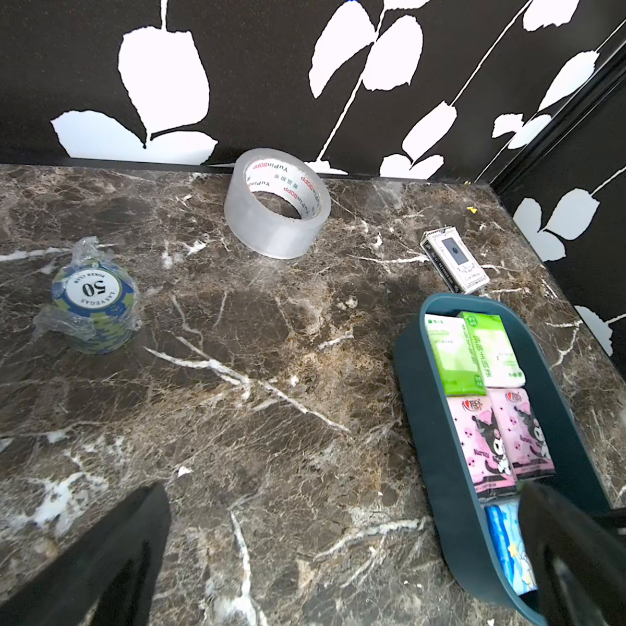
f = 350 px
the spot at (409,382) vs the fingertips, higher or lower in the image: higher
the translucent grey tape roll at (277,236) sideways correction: left: 69 mm
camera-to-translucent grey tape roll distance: 331 mm
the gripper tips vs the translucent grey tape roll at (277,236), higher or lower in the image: lower
